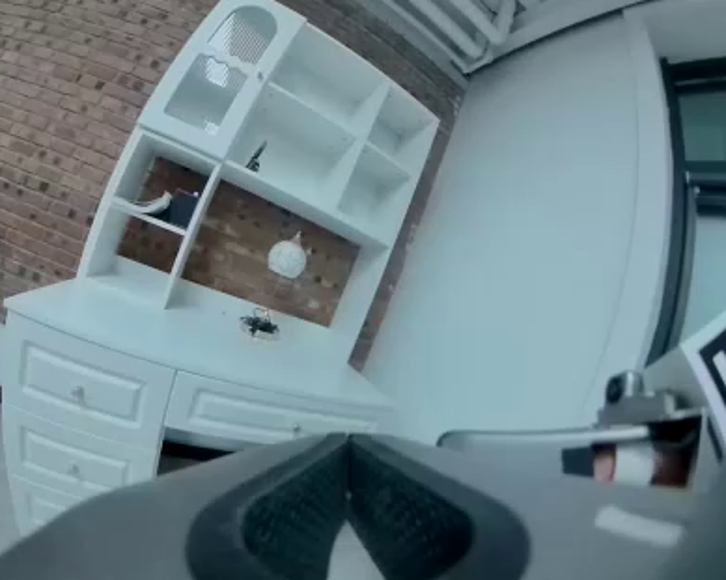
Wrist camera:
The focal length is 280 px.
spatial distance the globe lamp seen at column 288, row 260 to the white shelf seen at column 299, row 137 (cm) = 58.0
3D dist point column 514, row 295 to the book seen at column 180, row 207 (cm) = 117.1
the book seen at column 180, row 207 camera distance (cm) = 77.2
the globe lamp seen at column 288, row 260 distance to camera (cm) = 91.9
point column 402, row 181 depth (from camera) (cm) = 119.0
